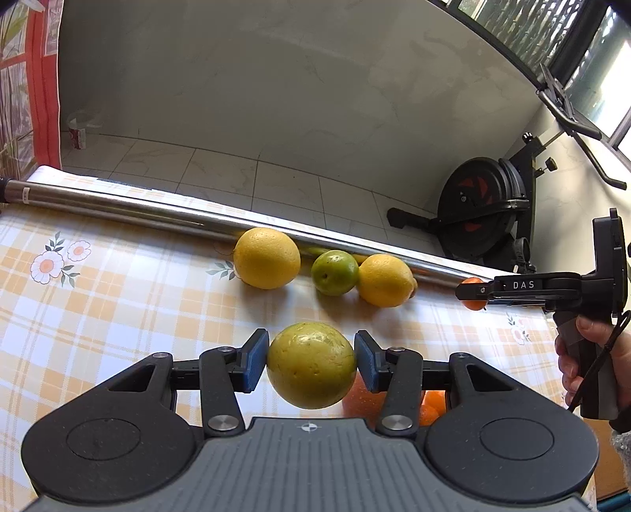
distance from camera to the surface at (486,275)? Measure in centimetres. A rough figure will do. 46 cm
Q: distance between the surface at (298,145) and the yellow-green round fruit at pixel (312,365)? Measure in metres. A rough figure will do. 1.28 m
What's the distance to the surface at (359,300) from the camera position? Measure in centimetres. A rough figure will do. 32 cm
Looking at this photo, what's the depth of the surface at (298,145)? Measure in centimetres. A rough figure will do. 126 cm
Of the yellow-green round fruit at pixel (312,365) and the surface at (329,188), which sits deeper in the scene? the surface at (329,188)
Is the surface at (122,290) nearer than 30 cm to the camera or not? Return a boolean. true
